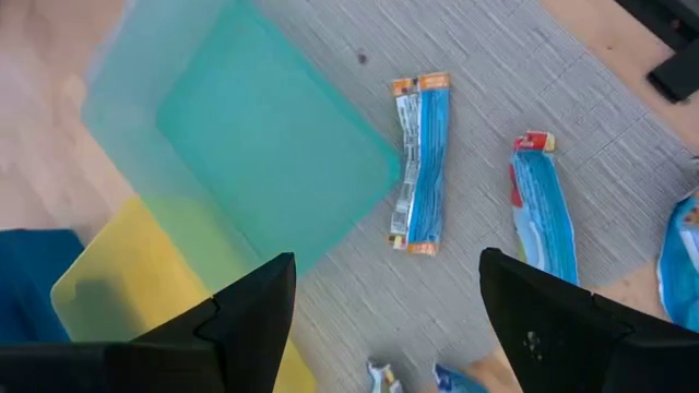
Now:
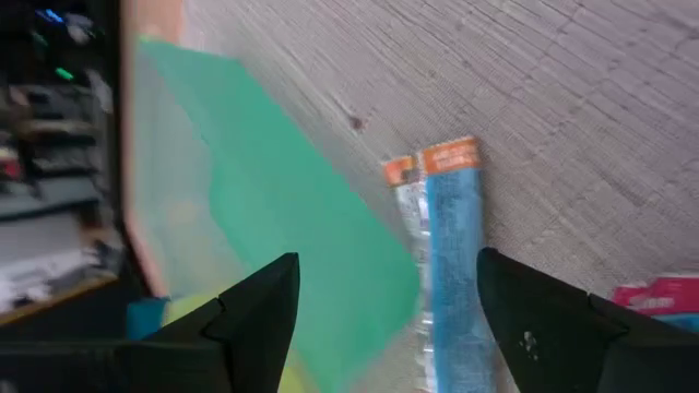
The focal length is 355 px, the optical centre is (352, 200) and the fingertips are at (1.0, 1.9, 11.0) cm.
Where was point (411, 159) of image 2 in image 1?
[409, 81]
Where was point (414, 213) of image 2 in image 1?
[408, 113]
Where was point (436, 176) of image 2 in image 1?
[427, 90]
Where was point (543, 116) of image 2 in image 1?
[484, 66]
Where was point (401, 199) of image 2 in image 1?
[399, 104]
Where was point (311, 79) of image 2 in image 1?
[326, 23]
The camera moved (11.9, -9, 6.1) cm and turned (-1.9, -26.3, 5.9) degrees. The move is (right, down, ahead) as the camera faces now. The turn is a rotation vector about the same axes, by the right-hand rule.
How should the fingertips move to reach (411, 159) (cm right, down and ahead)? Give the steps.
Same point in image 1: (409, 81)
Lens distortion: small
With the camera's turn undone = (409, 81) rotated by (1.9, 26.3, -5.9) degrees = (589, 26)
Shift in x = 589 - 411 = 178 px
Pixels from centre = 589 - 352 = 237 px
Depth = (focal length · move right - pixels from centre · move ahead) / shift = (355 · 11.9 - 237 · 6.1) / 178 = (4224.5 - 1445.7) / 178 = 2778.8 / 178 = 15.6 cm
Right of the camera = (x - centre x) · depth / focal length = (411 - 352) · 15.6 / 355 = 2.6 cm
Down from the camera = (y - centre y) · depth / focal length = (159 - 200) · 15.6 / 355 = -1.8 cm
Offset = (right, down, depth) - fingertips = (2.6, -1.8, 15.6) - (1.0, 1.9, 11.0) = (1.6, -3.7, 4.6) cm
Between the fingers? no
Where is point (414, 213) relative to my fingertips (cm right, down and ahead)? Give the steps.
Same point in image 1: (408, 113)
Lens distortion: small
With the camera's turn undone = (408, 113) rotated by (1.9, 26.3, -5.9) degrees = (591, 65)
Shift in x = 591 - 414 = 177 px
Pixels from centre = 591 - 352 = 239 px
Depth = (focal length · move right - pixels from centre · move ahead) / shift = (355 · 11.9 - 239 · 6.1) / 177 = (4224.5 - 1457.9) / 177 = 2766.6 / 177 = 15.6 cm
Right of the camera = (x - centre x) · depth / focal length = (414 - 352) · 15.6 / 355 = 2.7 cm
Down from the camera = (y - centre y) · depth / focal length = (213 - 200) · 15.6 / 355 = 0.6 cm
Offset = (right, down, depth) - fingertips = (2.7, 0.6, 15.6) - (1.0, 1.9, 11.0) = (1.7, -1.3, 4.6) cm
Between the fingers? no
